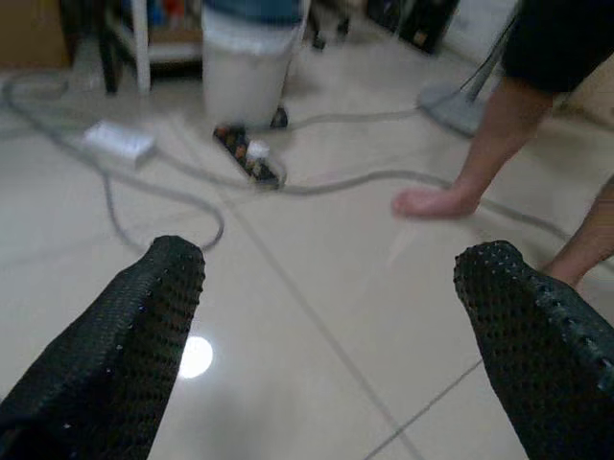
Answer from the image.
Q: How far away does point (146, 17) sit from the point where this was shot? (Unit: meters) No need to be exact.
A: Around 0.99 m.
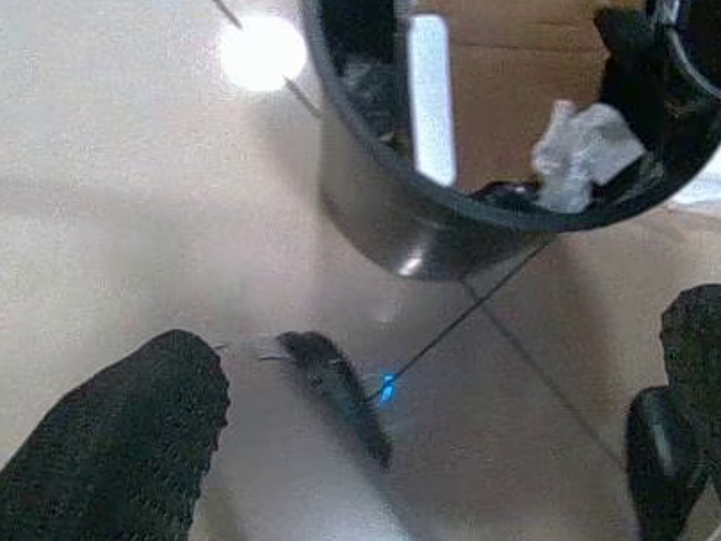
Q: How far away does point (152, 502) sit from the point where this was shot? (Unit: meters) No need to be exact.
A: Around 0.08 m.
